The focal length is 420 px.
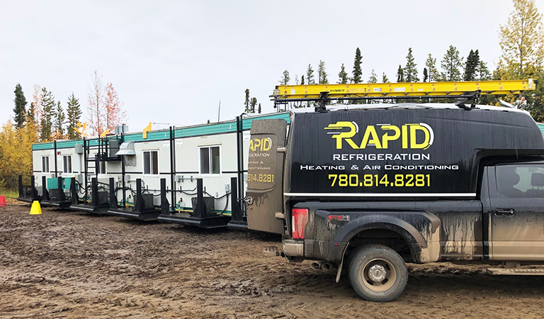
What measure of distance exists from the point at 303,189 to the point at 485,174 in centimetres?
238

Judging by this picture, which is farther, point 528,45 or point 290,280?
point 528,45

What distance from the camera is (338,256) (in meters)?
5.51

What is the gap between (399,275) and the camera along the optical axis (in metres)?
5.44

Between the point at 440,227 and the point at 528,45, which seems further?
the point at 528,45

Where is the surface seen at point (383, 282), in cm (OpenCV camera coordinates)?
(147, 162, 560)

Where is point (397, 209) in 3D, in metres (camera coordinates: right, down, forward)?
(1.62, 0.64, 5.46)

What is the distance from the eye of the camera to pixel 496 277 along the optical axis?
6.70 metres

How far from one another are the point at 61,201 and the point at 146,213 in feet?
22.6

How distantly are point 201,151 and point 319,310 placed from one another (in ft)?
26.9

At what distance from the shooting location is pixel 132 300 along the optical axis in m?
5.88

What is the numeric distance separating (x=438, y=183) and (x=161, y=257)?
5.94 m

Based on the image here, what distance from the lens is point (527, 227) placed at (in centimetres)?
536

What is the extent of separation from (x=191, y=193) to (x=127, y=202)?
398cm

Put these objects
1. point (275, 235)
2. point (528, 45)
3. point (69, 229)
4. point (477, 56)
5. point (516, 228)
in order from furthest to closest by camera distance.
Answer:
point (477, 56), point (528, 45), point (69, 229), point (275, 235), point (516, 228)

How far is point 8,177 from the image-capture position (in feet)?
113

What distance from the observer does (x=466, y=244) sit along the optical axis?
5449 mm

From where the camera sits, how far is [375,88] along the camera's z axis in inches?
263

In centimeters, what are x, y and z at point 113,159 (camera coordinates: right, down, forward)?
(-593, 1, 1590)

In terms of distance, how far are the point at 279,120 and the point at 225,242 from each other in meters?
5.17

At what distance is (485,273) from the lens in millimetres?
7000

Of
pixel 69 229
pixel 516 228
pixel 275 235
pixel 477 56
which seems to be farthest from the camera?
pixel 477 56

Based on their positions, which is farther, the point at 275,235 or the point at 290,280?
the point at 275,235
